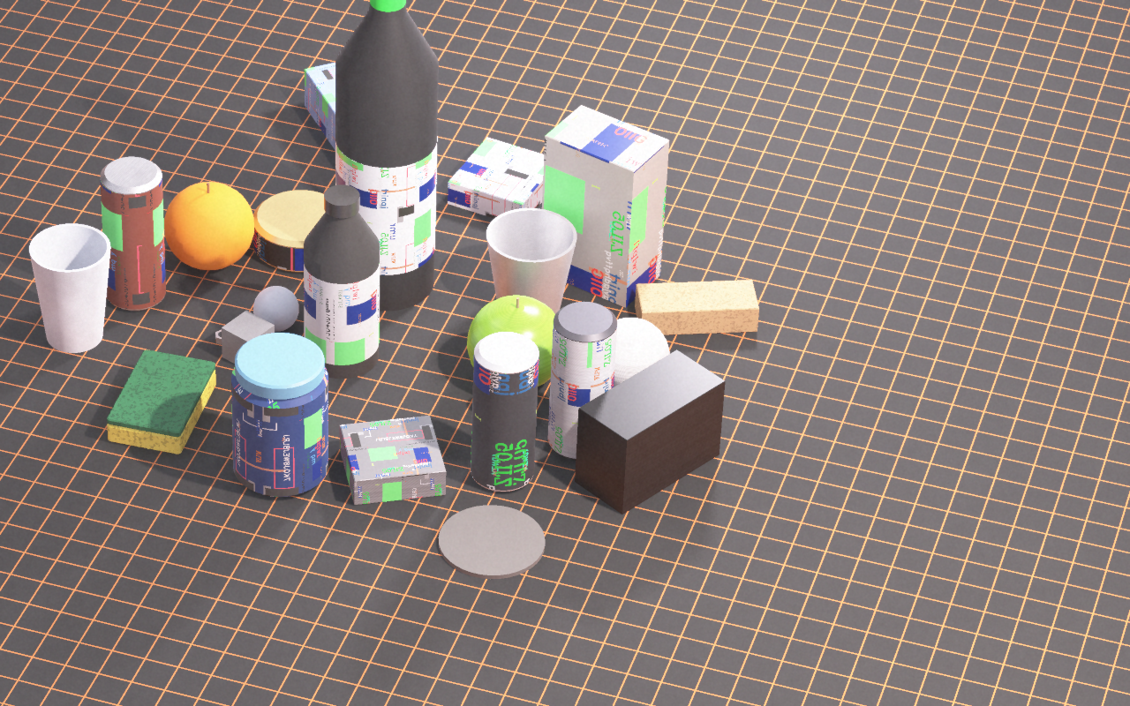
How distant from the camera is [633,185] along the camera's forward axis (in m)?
3.287

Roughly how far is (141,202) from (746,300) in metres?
0.534

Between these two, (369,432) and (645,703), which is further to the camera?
(369,432)

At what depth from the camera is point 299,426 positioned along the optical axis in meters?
3.102

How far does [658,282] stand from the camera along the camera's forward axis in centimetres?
340.0

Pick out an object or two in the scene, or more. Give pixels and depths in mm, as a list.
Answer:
- box (498, 180): 3468 mm
- coaster (492, 542): 3111 mm

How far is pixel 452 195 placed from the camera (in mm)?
3472

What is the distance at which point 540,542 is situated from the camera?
3113mm

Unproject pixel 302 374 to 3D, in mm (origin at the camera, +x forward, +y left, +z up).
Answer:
(3089, 213, -18)

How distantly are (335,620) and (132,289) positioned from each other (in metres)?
0.436

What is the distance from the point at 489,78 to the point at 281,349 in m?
0.611

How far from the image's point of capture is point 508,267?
3301 millimetres

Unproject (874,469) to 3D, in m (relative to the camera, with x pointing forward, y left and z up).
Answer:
(3.208, -0.260, -0.098)

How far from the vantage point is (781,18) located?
374.5cm

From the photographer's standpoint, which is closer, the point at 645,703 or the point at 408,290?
the point at 645,703

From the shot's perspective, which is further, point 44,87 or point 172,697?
point 44,87

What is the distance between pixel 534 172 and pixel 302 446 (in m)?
0.475

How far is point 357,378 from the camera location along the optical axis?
3278mm
